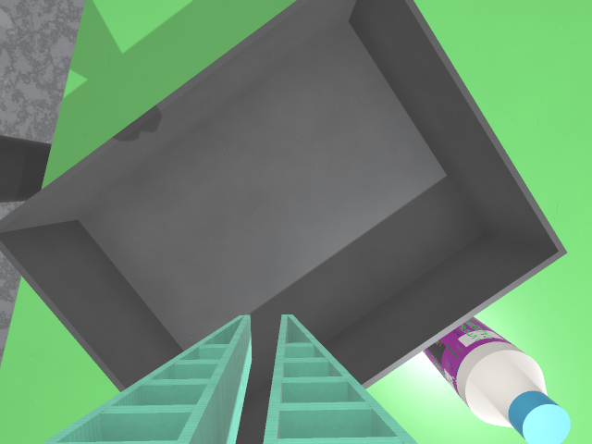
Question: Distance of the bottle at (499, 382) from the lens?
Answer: 22.3 cm

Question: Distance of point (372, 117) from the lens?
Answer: 29.7 cm

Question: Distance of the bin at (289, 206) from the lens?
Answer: 30.4 cm

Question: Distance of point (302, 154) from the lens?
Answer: 29.9 cm

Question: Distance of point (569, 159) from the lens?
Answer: 31.0 cm

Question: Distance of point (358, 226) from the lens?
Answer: 30.8 cm

